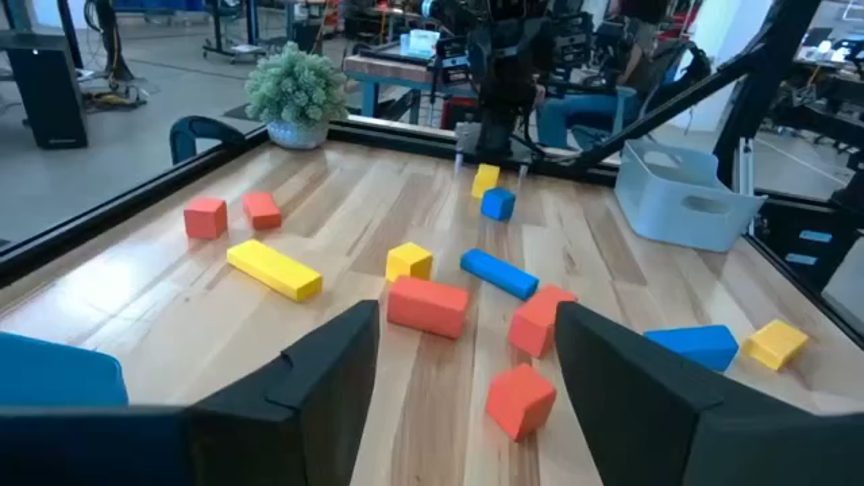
* **forward fingertip travel left to the small yellow block located at (778, 339):** 234 mm.
* **claw alignment to the small yellow block located at (778, 339):** 290 mm to the right, then 151 mm down.
* **the red-orange block located at (520, 398) observed depth:** 267 mm.
